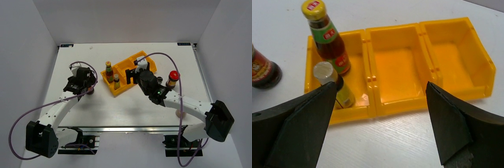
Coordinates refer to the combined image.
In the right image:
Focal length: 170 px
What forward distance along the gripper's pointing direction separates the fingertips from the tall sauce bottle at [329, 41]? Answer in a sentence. For the fingertips to be even with the tall sauce bottle at [329, 41], the arm must advance 13.0cm.
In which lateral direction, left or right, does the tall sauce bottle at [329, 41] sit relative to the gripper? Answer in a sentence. To reach the tall sauce bottle at [329, 41], the hand has to go left.
